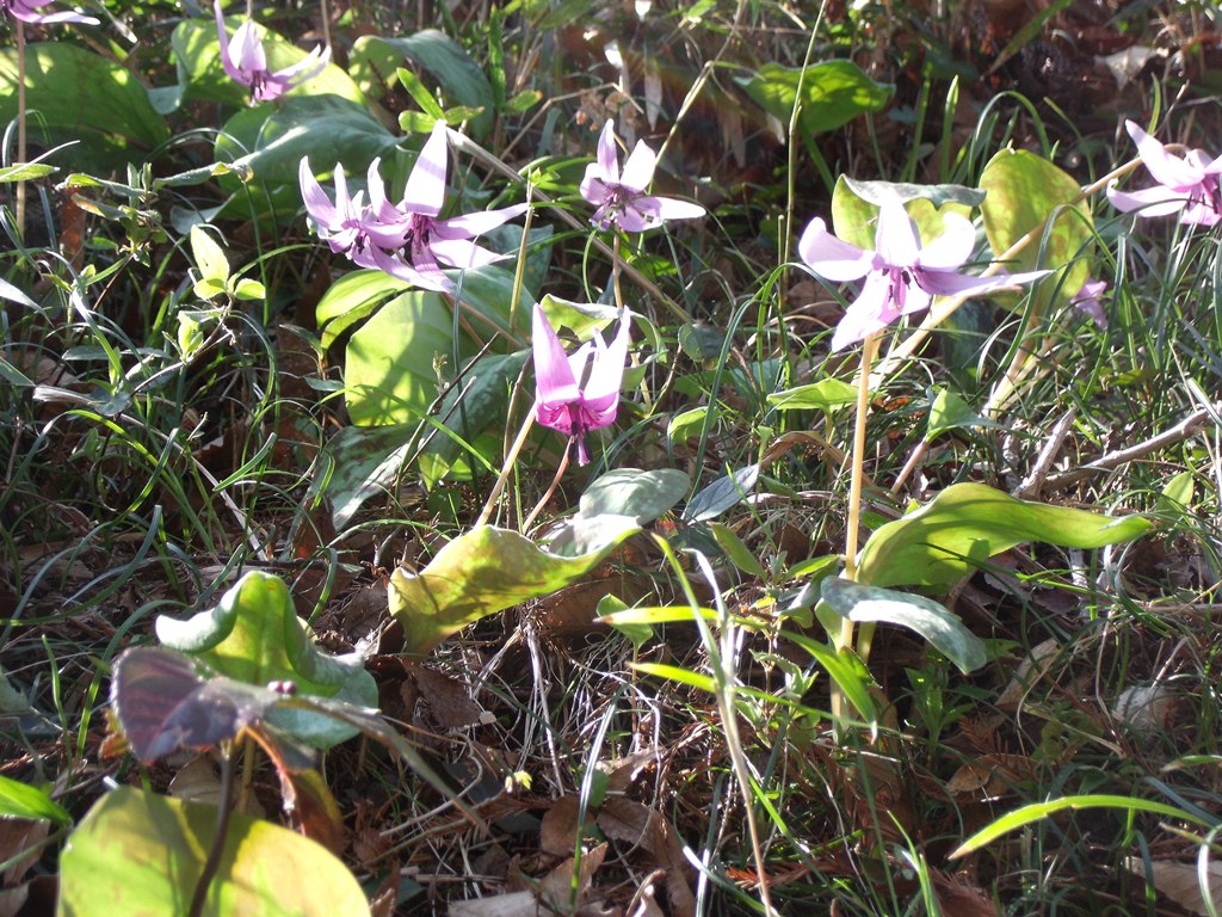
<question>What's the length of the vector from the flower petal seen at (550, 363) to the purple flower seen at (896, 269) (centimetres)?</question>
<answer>approximately 11 cm</answer>
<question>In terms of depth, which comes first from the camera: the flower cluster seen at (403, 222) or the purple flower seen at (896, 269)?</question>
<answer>the purple flower</answer>
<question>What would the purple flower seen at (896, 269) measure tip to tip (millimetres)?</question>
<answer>approximately 65 mm</answer>
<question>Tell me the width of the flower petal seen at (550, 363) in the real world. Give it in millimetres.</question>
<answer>approximately 10 mm</answer>
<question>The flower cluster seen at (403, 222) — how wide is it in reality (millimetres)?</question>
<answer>approximately 72 mm</answer>
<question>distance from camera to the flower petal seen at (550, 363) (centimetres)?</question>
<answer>approximately 52 cm</answer>
